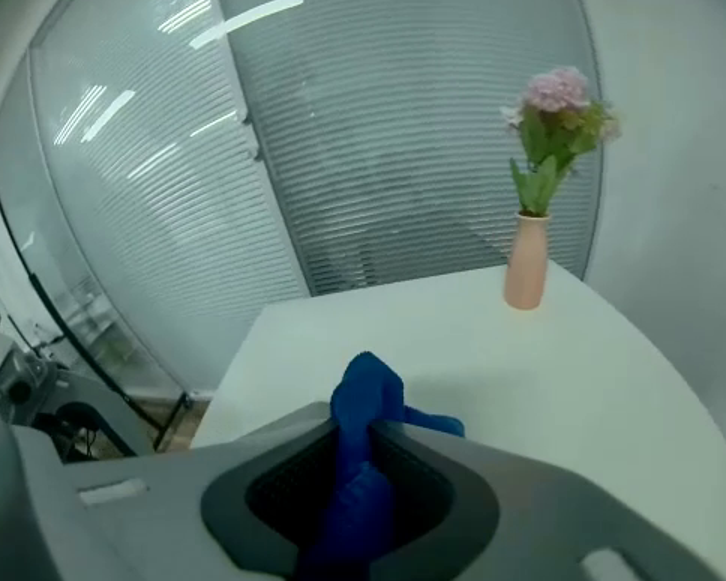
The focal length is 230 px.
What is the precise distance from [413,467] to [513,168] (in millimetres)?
329

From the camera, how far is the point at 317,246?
705 mm

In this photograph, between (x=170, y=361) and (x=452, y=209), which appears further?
(x=170, y=361)

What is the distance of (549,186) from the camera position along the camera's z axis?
0.22 metres

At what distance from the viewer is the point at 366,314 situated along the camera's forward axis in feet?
1.16

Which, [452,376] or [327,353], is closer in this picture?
[452,376]

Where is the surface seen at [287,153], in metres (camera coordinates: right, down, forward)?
(-0.208, -0.383, 0.572)

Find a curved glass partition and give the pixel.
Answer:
(333, 128)

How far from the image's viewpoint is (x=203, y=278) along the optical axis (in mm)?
754

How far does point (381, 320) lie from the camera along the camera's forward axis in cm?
33.3

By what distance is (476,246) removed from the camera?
0.68 meters

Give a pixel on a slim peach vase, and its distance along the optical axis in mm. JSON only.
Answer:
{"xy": [524, 264], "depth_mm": 260}

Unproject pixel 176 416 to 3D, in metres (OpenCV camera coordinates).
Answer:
(-1.203, 0.782, 1.072)

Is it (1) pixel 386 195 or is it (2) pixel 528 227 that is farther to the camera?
(1) pixel 386 195

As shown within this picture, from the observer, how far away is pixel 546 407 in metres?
0.16

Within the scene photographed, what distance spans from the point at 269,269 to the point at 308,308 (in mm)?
404

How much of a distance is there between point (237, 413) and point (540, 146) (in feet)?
1.62

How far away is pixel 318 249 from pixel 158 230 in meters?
0.62

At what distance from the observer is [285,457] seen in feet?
0.20
